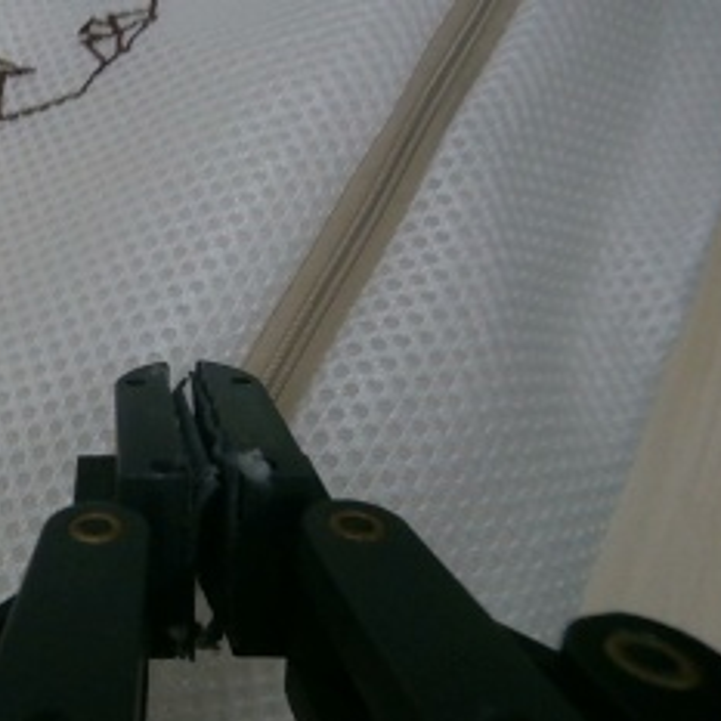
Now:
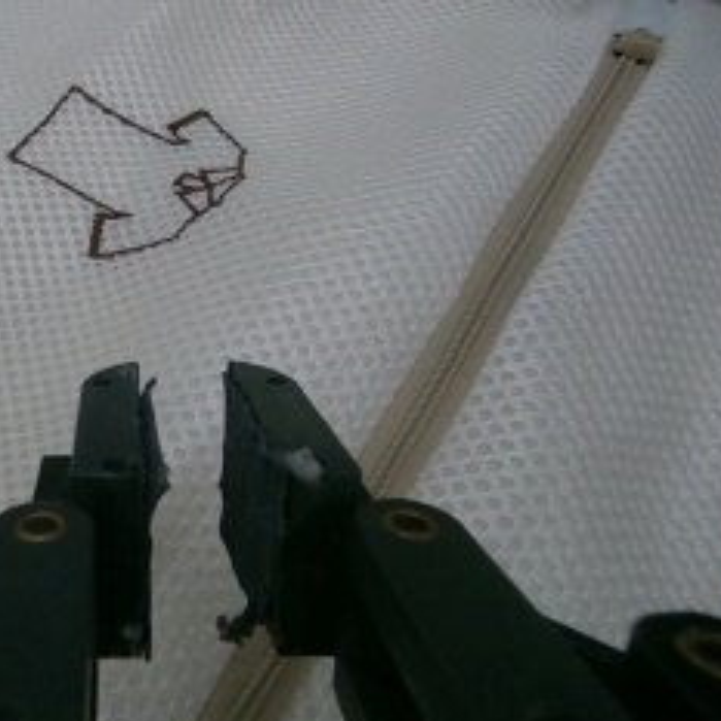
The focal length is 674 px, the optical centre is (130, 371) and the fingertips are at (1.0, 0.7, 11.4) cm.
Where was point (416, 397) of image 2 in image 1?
[324, 263]
